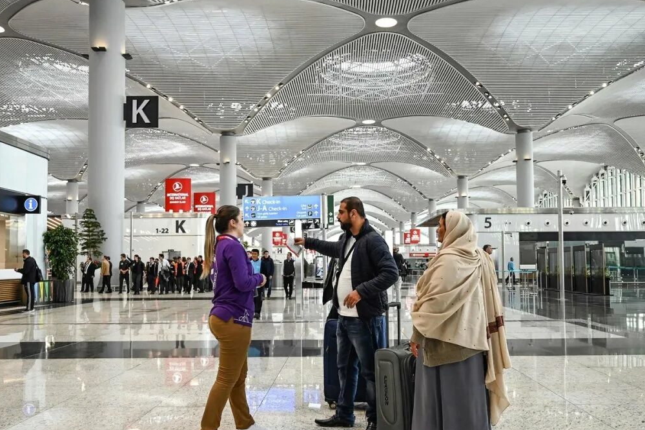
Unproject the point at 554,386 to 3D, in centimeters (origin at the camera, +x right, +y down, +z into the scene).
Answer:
(209, 155, 574)

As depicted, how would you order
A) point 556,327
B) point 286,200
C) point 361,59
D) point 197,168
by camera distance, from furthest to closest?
point 197,168
point 361,59
point 286,200
point 556,327

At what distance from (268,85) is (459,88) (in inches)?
349

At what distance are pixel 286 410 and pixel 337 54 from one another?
23.2 metres

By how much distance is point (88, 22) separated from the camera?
22319mm

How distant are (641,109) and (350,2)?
1910cm

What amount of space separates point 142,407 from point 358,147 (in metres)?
39.4

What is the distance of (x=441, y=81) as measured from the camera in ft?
94.8

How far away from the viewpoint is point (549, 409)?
4.88 meters

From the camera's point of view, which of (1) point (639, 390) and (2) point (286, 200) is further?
(2) point (286, 200)

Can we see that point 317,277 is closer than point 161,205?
Yes

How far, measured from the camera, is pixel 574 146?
4255 centimetres

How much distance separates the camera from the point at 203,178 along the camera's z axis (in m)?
56.2

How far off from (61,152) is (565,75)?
105 feet

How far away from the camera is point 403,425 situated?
151 inches

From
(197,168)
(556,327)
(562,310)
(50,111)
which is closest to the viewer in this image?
(556,327)

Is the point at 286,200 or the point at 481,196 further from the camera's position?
the point at 481,196

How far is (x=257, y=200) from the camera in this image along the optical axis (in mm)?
22452

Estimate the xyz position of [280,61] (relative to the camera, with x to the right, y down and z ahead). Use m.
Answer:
(-1.76, -6.44, 26.27)

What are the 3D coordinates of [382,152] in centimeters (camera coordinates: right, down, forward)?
(425, -447, 4486)

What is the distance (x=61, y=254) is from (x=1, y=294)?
2.04 meters

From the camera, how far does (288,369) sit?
21.7ft

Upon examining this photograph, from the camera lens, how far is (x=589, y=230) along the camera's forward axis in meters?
30.8
